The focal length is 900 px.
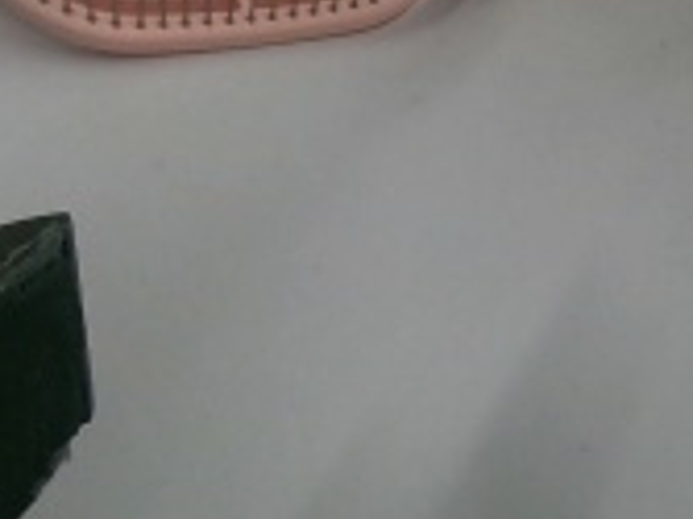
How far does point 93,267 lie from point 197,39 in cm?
5.9

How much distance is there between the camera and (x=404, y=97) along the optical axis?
0.207 metres

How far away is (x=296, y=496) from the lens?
0.154 m

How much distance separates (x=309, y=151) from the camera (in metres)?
0.195

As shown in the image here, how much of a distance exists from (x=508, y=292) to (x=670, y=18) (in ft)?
0.350

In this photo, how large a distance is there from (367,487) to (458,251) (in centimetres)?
5.3

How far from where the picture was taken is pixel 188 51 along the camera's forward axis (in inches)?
8.09

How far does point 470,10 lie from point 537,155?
49mm

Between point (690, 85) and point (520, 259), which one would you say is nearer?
point (520, 259)

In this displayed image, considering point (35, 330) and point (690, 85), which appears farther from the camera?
point (690, 85)

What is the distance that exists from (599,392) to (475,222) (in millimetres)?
44

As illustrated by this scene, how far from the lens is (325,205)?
18.7 centimetres

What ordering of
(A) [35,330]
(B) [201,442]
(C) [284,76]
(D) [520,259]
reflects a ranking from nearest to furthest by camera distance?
1. (A) [35,330]
2. (B) [201,442]
3. (D) [520,259]
4. (C) [284,76]

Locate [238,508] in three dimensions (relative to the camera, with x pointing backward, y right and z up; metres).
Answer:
(-0.152, -0.017, -0.040)

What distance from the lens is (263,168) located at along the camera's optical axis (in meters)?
0.191

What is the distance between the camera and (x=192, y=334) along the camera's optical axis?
0.168 meters

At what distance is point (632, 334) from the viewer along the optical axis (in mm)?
178

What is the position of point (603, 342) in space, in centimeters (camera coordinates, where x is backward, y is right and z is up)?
(-17.6, 5.1, -1.6)

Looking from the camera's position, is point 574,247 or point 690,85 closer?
point 574,247

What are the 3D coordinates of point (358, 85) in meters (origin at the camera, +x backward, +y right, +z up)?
(-0.207, 0.003, 0.040)

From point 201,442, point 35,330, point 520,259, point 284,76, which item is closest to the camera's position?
point 35,330

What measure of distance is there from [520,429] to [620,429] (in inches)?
0.76

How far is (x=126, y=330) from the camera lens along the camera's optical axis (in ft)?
0.550
